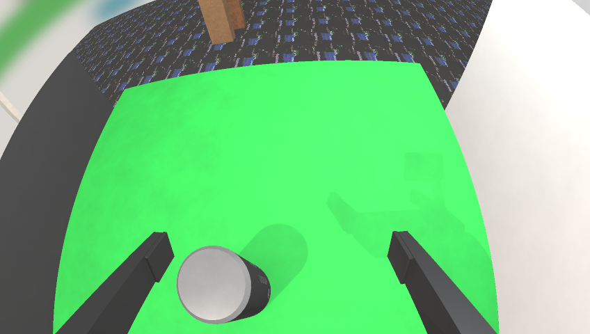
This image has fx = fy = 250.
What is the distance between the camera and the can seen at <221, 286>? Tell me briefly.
The camera is 189 mm from the can seen at <221, 286>.
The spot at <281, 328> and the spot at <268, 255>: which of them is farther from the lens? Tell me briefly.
The spot at <268, 255> is the more distant one.
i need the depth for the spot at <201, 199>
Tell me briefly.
356 mm from the camera.
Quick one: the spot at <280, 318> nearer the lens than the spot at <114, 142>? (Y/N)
Y
